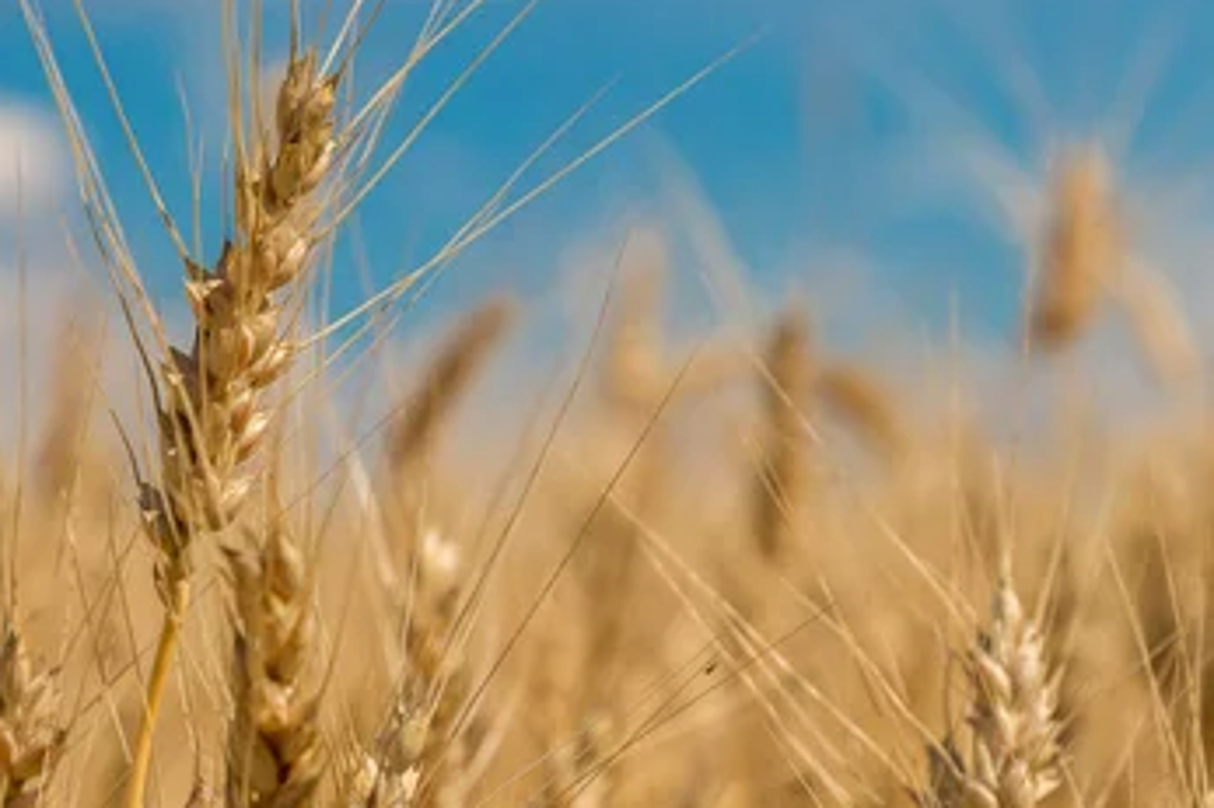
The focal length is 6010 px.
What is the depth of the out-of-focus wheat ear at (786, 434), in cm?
173.0
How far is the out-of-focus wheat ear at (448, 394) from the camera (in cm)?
163.3
